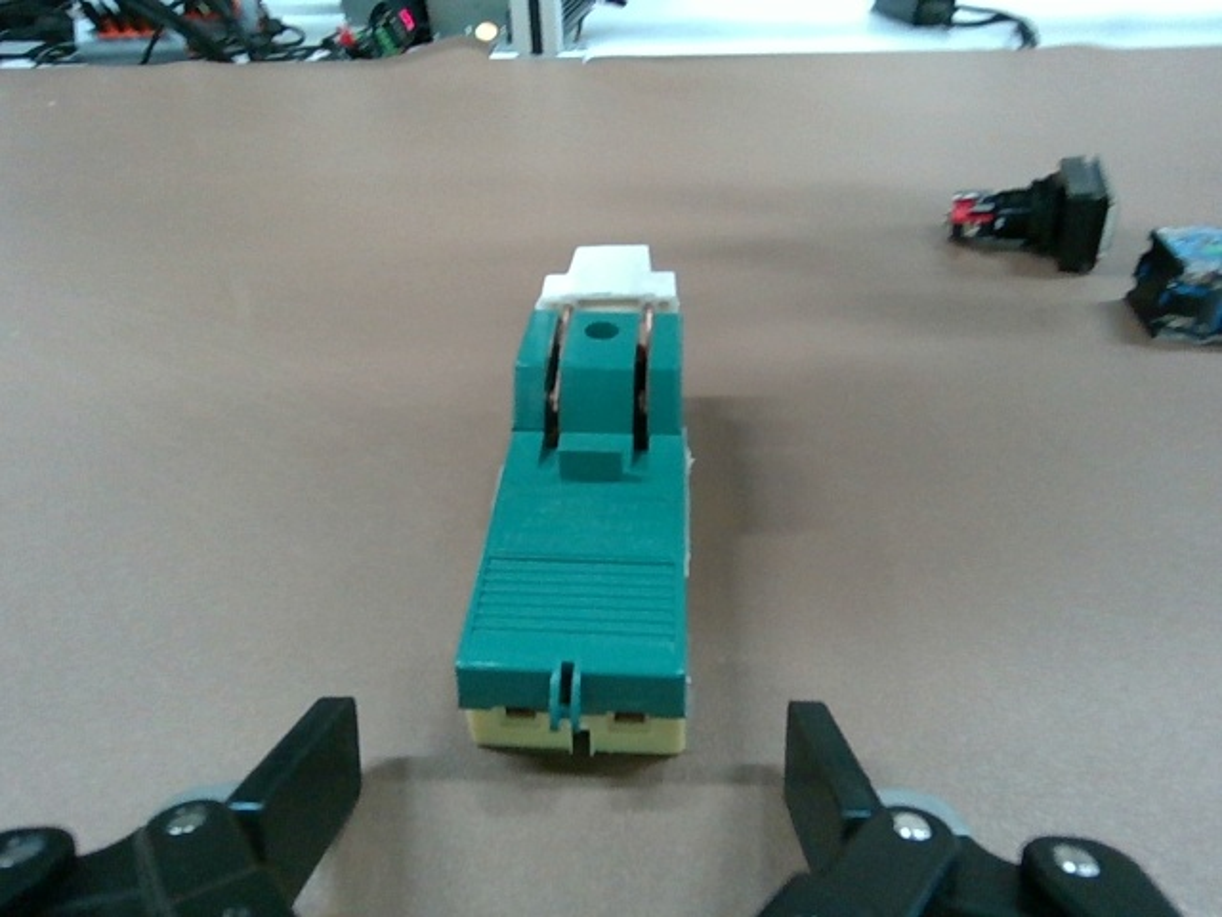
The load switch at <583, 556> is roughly 4.3 cm across.
